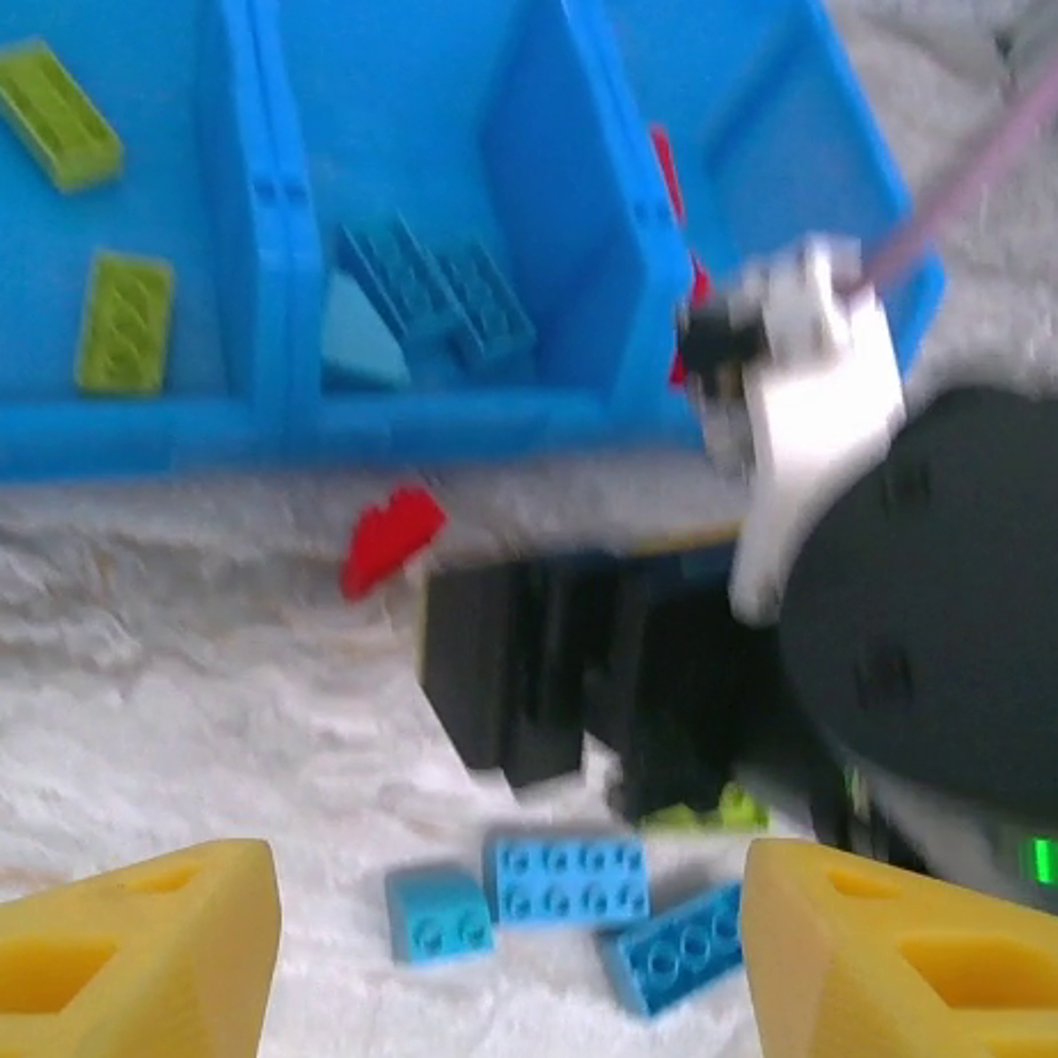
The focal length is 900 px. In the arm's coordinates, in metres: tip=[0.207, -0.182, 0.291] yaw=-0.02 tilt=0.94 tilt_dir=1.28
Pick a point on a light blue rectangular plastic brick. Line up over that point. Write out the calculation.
Light blue rectangular plastic brick: at (665, 960)
Spot straight below the gripper: (259, 952)
Offset right in the image: about 0.154 m
Offset up in the image: about -0.002 m
Image right, in the arm's axes = (cos(yaw), sin(yaw)) = (cos(-0.02), sin(-0.02)) = (1.000, -0.020)
Image up, in the arm's axes = (-sin(yaw), cos(yaw)) = (0.020, 1.000)
Move = offset right * image right + offset up * image up = 0.154 * (1.000, -0.020) + (-0.002) * (0.020, 1.000) = (0.154, -0.005) m
New position = tip + move = (0.207, -0.182) + (0.154, -0.005) = (0.361, -0.187) m
Length of the move = sqrt(0.154^2 + (-0.005)^2) = 0.154 m
Lined up already (within 0.02 m)? 0.154 >= 0.02, so no
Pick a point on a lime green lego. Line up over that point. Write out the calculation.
Lime green lego: at (44, 104)
Spot straight below the gripper: (259, 952)
Offset right in the image: about -0.138 m
Offset up in the image: about 0.346 m
Image right, in the arm's axes = (cos(yaw), sin(yaw)) = (cos(-0.02), sin(-0.02)) = (1.000, -0.020)
Image up, in the arm's axes = (-sin(yaw), cos(yaw)) = (0.020, 1.000)
Move = offset right * image right + offset up * image up = -0.138 * (1.000, -0.020) + 0.346 * (0.020, 1.000) = (-0.131, 0.349) m
New position = tip + move = (0.207, -0.182) + (-0.131, 0.349) = (0.076, 0.167) m
Length of the move = sqrt((-0.131)^2 + 0.349^2) = 0.373 m
Lined up already (within 0.02 m)? 0.373 >= 0.02, so no
